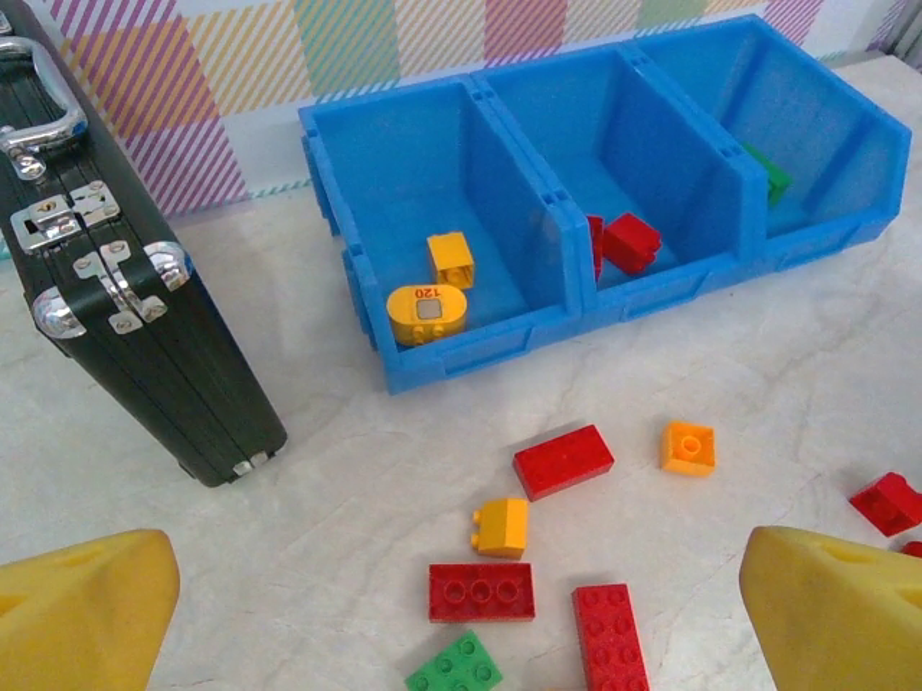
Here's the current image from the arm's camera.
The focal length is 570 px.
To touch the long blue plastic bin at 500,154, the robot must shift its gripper 4 centimeters right, 1 centimeter up and 40 centimeters forward.
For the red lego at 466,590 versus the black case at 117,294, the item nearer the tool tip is the black case.
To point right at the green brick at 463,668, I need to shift 1 centimeter right and 23 centimeters down.
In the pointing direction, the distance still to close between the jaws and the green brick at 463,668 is 14 centimeters.
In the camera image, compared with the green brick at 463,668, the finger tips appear higher.
